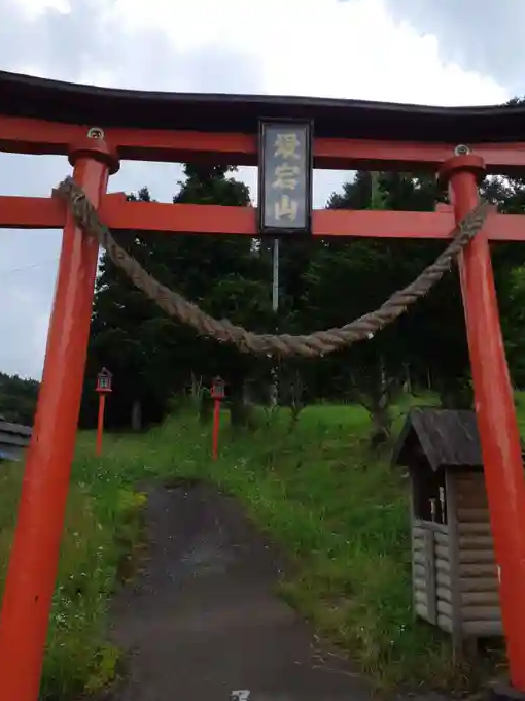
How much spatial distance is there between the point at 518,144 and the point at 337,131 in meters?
1.52

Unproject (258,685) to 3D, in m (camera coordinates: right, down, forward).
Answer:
(-0.03, 2.79, 5.33)

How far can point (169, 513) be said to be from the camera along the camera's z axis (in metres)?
12.4

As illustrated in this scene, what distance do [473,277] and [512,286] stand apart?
6.79 meters

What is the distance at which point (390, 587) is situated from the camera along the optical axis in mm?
6974

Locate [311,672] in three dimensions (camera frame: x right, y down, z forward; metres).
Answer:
(0.43, 2.82, 5.58)

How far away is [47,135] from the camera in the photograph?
4.90 meters

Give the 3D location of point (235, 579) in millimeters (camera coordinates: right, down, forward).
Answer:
(-374, 3142, 8749)

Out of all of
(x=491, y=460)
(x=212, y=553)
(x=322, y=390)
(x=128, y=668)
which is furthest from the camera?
(x=322, y=390)

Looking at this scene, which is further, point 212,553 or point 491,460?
point 212,553

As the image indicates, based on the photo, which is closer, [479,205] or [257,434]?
[479,205]

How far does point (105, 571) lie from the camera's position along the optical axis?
26.0ft

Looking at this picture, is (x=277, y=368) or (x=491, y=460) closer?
(x=491, y=460)

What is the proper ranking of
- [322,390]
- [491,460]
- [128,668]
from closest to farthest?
[491,460], [128,668], [322,390]

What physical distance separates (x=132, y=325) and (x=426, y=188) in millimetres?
14111

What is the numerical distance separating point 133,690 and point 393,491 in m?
6.23

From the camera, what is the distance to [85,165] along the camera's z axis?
482 centimetres

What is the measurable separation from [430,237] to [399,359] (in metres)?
6.93

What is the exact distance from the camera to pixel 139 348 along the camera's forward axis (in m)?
22.8

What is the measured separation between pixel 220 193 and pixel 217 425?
7270 millimetres

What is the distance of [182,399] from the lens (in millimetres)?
22772

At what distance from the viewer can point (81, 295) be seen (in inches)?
181

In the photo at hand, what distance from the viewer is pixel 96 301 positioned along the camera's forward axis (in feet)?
80.2
